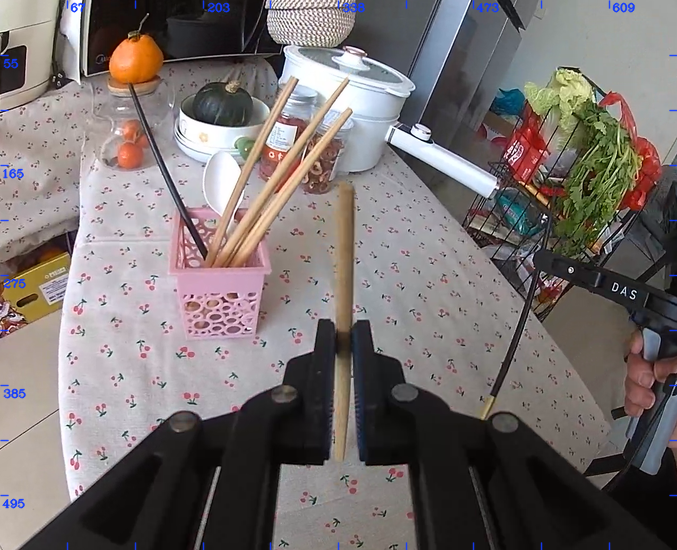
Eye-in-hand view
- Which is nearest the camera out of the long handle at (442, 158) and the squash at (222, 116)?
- The squash
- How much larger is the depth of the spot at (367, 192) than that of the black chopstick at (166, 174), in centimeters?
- 30.5 cm
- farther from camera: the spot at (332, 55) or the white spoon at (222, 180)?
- The spot at (332, 55)
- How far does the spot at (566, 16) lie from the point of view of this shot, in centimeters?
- 151.9 cm
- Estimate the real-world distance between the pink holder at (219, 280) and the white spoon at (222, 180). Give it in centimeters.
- 8.6 cm
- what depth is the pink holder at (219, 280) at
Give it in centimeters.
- 23.1 cm
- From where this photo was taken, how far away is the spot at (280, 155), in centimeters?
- 43.7 cm
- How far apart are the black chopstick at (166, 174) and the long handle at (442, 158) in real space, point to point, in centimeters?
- 42.6 cm
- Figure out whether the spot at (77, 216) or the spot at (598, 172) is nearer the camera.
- The spot at (598, 172)
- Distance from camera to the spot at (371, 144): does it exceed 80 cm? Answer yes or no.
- No
